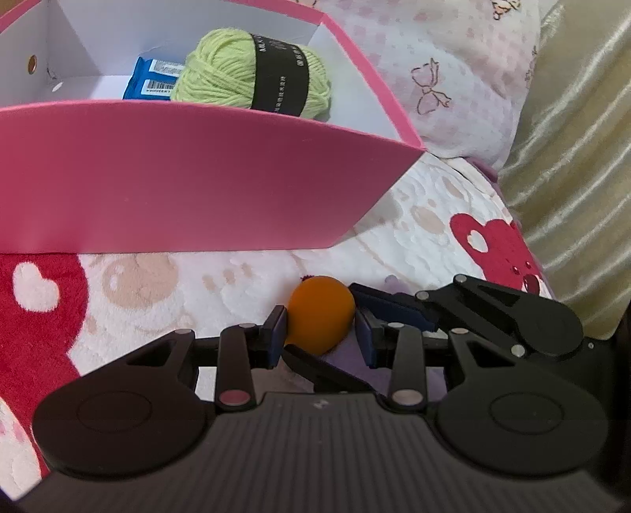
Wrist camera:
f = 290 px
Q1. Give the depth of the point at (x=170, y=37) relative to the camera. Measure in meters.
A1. Maybe 0.196 m.

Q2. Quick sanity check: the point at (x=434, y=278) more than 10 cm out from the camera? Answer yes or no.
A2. yes

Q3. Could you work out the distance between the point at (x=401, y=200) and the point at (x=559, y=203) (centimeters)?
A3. ~54.8 cm

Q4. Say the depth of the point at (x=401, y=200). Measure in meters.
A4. Somewhere near 0.284 m.

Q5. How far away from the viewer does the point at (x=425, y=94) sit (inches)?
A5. It's roughly 12.2 in from the lens.

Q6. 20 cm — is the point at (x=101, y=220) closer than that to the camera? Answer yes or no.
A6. yes

